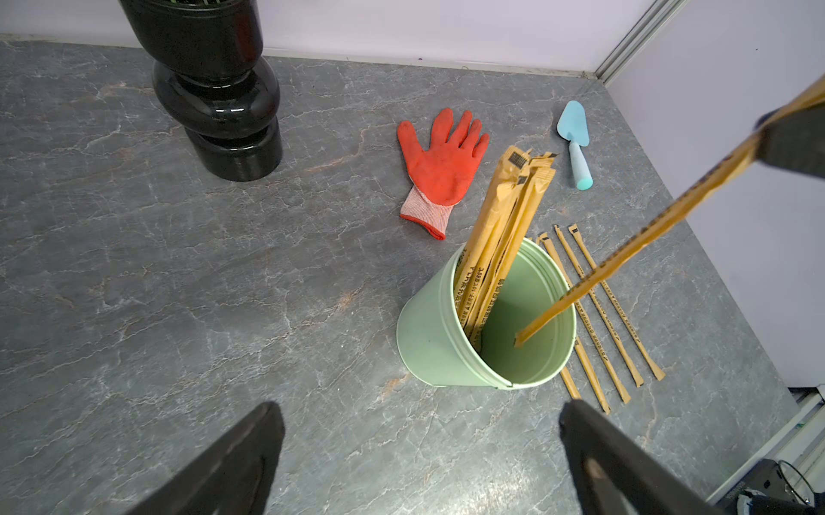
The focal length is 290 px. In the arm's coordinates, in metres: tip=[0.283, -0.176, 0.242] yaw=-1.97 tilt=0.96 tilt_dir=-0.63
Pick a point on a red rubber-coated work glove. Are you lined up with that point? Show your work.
Red rubber-coated work glove: pixel (441, 165)
Going straight down, the gripper lands at: (347, 409)
Error right in the image ≈ 0.106 m
Error up in the image ≈ 0.302 m
Image right, in the arm's axes = (cos(yaw), sin(yaw)) = (cos(-1.97), sin(-1.97)) = (-0.389, -0.921)
Image up, in the arm's axes = (-sin(yaw), cos(yaw)) = (0.921, -0.389)
Move = error right * image right + error up * image up = 0.106 * (-0.389, -0.921) + 0.302 * (0.921, -0.389) = (0.237, -0.215) m
Goal = tip + move = (0.283, -0.176) + (0.237, -0.215) = (0.520, -0.391) m
Distance to move = sqrt(0.237^2 + (-0.215)^2) = 0.320 m
Lined up (within 0.02 m)? 0.320 >= 0.02, so no
